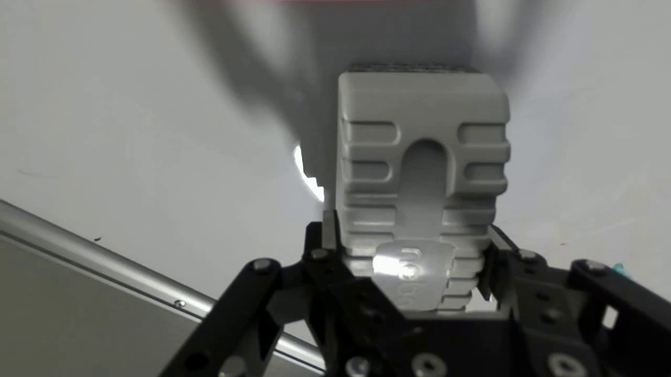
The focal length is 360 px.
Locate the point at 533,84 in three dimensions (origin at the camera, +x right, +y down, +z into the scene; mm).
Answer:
(84, -43, 148)

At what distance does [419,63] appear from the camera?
0.468 ft

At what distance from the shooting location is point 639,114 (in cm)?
16.0

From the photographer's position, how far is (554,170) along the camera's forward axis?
174 mm

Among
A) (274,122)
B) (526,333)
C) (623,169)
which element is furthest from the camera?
(623,169)

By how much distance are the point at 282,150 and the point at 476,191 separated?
8.4cm

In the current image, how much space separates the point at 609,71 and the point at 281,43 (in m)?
0.13

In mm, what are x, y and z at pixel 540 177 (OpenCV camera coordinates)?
(103, -5, 176)

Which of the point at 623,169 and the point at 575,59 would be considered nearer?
the point at 575,59

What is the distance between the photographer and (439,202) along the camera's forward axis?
5.13 inches

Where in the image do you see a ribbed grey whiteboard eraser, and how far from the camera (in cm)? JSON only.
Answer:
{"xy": [424, 183], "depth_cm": 12.7}

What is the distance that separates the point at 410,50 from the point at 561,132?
0.08 meters

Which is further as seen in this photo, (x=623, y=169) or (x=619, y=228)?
(x=619, y=228)

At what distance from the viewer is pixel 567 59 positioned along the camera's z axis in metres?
0.14

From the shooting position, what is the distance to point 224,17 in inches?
5.08

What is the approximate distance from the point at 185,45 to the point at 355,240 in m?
0.10

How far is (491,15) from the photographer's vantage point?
13.2cm

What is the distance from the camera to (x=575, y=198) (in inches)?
7.31
